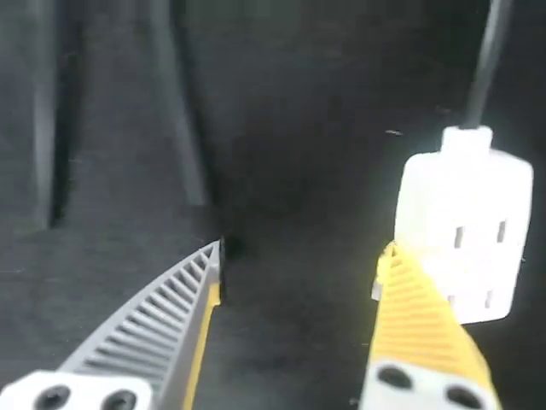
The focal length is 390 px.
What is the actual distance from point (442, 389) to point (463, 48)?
3.49 inches

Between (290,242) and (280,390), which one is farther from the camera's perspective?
(280,390)

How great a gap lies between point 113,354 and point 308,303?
7.1cm

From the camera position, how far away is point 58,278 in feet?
0.439

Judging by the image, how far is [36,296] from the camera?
0.136 meters

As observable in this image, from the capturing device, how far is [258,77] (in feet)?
0.367

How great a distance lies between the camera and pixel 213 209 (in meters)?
0.125

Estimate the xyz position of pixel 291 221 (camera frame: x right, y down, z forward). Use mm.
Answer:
(9, 7, 126)

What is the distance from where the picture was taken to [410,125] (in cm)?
11.6

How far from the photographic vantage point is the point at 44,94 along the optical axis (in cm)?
11.4

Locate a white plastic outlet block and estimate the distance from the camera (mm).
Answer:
(461, 231), 110 mm

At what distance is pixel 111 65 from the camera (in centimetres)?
11.1

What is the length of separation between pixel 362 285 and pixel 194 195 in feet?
0.211

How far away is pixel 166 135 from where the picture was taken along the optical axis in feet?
0.384

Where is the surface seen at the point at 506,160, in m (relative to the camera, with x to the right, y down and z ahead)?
(0.067, -0.011, 0.107)

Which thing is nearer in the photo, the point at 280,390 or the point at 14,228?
the point at 14,228

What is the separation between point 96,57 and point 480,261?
123 millimetres
